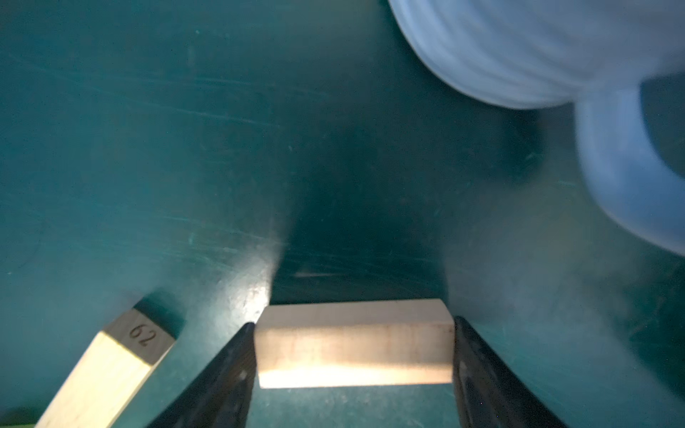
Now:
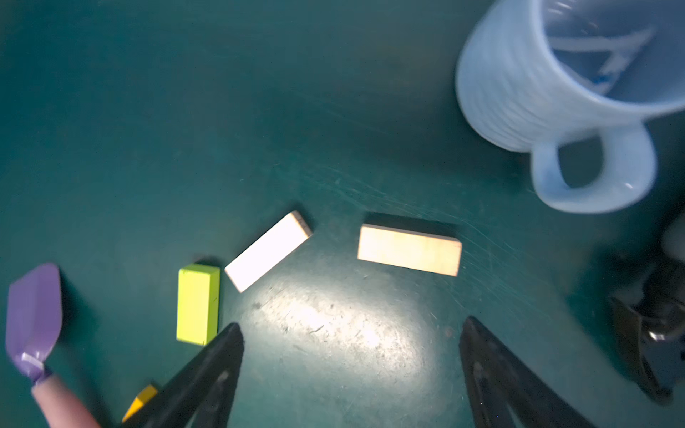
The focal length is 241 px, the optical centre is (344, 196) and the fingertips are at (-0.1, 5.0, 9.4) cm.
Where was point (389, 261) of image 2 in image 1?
[320, 382]
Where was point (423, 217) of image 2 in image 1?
[368, 271]
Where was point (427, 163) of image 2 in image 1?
[356, 169]
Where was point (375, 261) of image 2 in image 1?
[296, 387]
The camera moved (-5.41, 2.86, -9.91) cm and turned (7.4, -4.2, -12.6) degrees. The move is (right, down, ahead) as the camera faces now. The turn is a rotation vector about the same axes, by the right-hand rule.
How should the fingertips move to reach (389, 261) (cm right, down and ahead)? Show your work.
Match in image 1: (320, 382)
Lens distortion: small
Without the rotation = (320, 382) rotated by (-7.4, 4.2, 12.6) degrees = (288, 425)
Parallax in y = 425 - 261 = 164 px
Pixels from centre = 425 - 196 = 229 px
Depth = (focal length * move down - pixels from centre * move ahead) / parallax = (241 * 2.86 - 229 * (-9.91)) / 164 = (689.26 - (-2269.39)) / 164 = 2958.65 / 164 = 18.0 cm
Right of the camera ≈ 3.4 cm
Down from the camera ≈ 4.6 cm
From the fingertips = (right, down, depth) - fingertips = (3.4, 4.6, 18.0) - (-0.1, 5.0, 9.4) = (3.5, -0.4, 8.6) cm
Between the fingers? no
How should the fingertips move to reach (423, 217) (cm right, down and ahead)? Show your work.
Match in image 1: (368, 271)
Lens distortion: small
Without the rotation = (368, 271) rotated by (-7.4, 4.2, 12.6) degrees = (366, 313)
Parallax in y = 313 - 217 = 96 px
Pixels from centre = 313 - 196 = 117 px
Depth = (focal length * move down - pixels from centre * move ahead) / parallax = (241 * 2.86 - 117 * (-9.91)) / 96 = (689.26 - (-1159.47)) / 96 = 1848.73 / 96 = 19.3 cm
Right of the camera = (x - centre x) * depth / focal length = (423 - 344) * 19.3 / 241 = 6.3 cm
Down from the camera = (y - centre y) * depth / focal length = (217 - 196) * 19.3 / 241 = 1.7 cm
From the fingertips = (right, down, depth) - fingertips = (6.3, 1.7, 19.3) - (-0.1, 5.0, 9.4) = (6.4, -3.3, 9.9) cm
Between the fingers? no
